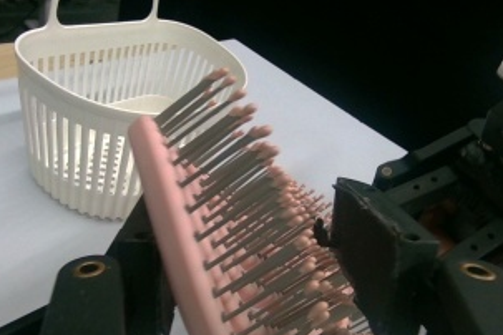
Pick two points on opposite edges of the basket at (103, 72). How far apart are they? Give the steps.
Physical size ≈ 15.8 cm
Edges: (30, 167), (164, 20)
Size in pixels = √((164 − 30)² + (167 − 20)²) = 199 px
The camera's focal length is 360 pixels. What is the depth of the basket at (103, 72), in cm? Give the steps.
Depth = focal length × physical size ÷ size in pixels = 360 × 15.8 ÷ 199 = 28.6 cm
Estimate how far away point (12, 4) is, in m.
1.744
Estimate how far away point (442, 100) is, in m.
1.155
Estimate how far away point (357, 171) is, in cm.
43.2
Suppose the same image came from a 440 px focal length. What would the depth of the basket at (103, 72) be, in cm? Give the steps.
Depth = focal length × physical size ÷ size in pixels = 440 × 15.8 ÷ 199 = 34.9 cm
